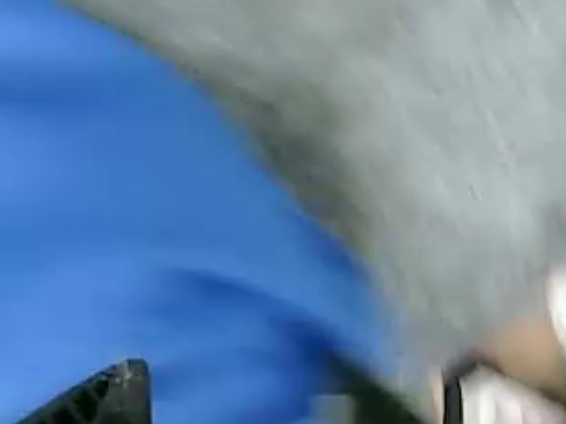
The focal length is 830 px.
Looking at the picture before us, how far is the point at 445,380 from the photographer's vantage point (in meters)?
0.297

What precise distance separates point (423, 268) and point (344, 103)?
0.063m

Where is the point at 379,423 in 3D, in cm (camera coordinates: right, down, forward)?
(1.3, 2.9, 11.5)

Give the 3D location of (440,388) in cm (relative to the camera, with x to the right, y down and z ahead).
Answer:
(5.4, 6.1, 29.7)

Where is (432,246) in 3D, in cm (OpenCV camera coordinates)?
(5.1, 1.2, 29.7)

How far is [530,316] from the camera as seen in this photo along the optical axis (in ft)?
0.995

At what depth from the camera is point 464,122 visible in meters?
0.299

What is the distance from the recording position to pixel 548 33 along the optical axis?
0.994ft

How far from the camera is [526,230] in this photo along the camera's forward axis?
303mm

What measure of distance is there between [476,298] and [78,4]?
169mm

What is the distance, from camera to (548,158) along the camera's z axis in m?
0.303

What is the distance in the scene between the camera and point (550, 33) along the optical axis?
0.303 metres

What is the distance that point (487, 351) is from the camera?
301 mm

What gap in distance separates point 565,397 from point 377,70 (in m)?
0.132

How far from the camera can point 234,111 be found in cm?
28.5
